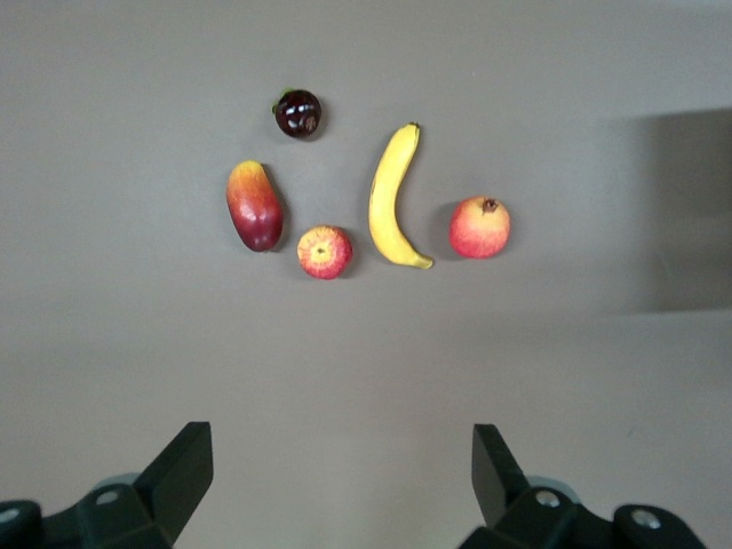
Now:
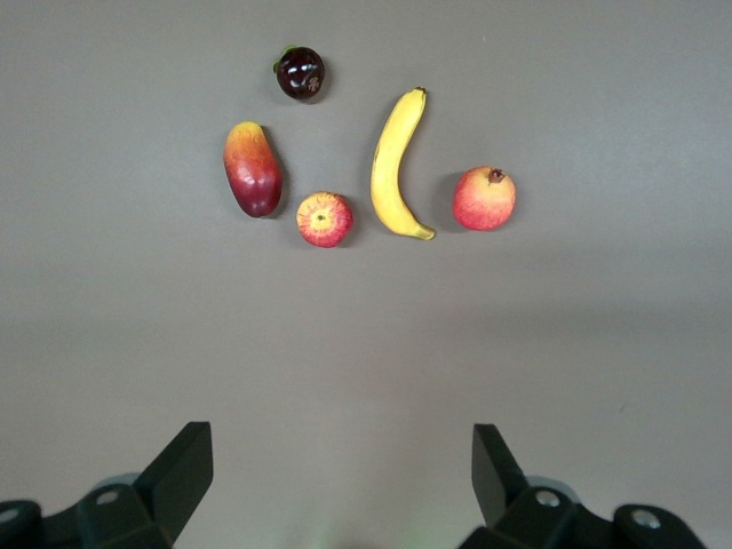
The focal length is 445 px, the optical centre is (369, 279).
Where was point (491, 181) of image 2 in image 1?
[485, 210]
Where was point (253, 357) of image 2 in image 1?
[258, 388]
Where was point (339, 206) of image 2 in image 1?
[338, 239]
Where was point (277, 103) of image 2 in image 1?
[277, 142]
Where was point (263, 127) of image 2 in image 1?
[264, 165]
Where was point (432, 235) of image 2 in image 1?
[431, 263]
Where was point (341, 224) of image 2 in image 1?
[340, 257]
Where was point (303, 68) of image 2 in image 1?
[300, 108]
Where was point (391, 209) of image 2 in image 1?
[389, 240]
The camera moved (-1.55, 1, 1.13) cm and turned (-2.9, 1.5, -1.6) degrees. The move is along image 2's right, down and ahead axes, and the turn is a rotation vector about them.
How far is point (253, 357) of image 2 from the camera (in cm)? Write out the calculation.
Match in image 1: (258, 388)
Lens distortion: small
Without the rotation = (258, 388) rotated by (2.9, -1.5, 1.6) degrees = (244, 362)
Shift in x = 244 - 253 = -9 px, too small to triangulate
Estimated depth ~ 65.7 cm
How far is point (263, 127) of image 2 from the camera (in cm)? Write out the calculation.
Match in image 1: (264, 165)
Lens distortion: small
Without the rotation = (264, 165) rotated by (2.9, -1.5, 1.6) degrees = (254, 137)
Shift in y = 137 - 127 = 10 px
Pixels from centre = 137 - 279 = -142 px
Depth = (focal length * move down - pixels from centre * move ahead) / shift = (445 * 1 - (-142) * 1.13) / 10 = (445 - (-160.46)) / 10 = 605.46 / 10 = 60.5 cm
